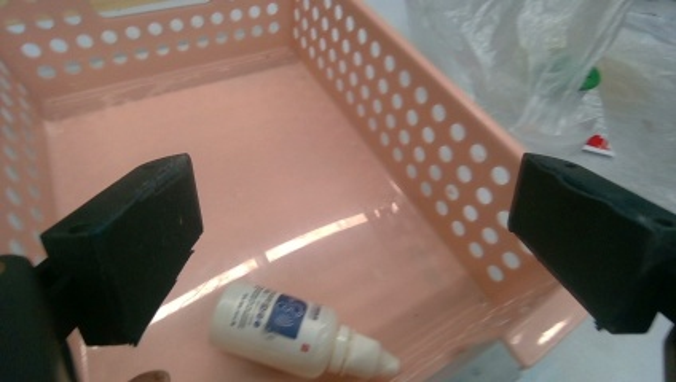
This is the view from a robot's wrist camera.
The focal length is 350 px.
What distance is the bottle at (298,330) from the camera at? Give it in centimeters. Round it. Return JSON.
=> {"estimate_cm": 15}
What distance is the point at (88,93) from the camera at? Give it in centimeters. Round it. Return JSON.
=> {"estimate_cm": 25}
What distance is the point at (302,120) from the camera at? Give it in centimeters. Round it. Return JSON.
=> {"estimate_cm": 26}
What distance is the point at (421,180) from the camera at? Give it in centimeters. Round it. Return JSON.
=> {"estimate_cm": 21}
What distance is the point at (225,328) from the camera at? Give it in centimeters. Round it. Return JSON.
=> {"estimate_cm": 15}
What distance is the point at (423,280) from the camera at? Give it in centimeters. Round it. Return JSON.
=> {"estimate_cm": 20}
